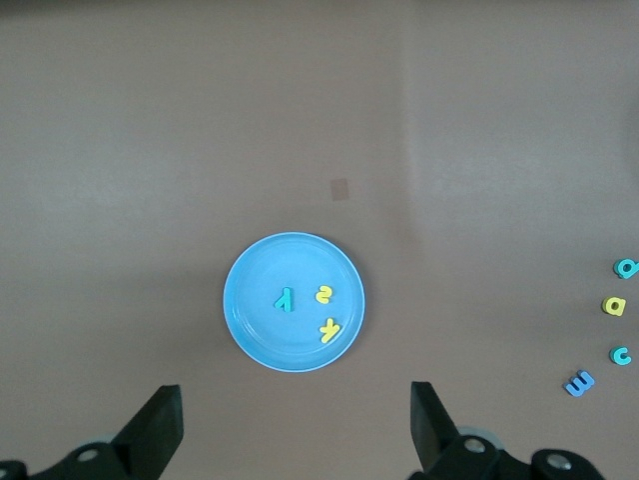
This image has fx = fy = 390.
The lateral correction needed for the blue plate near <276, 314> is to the left.
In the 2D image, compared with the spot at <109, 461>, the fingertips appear higher.
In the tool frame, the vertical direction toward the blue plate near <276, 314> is down.
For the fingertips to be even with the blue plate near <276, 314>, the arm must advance 15.4 inches.
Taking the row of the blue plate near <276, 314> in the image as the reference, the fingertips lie below it.
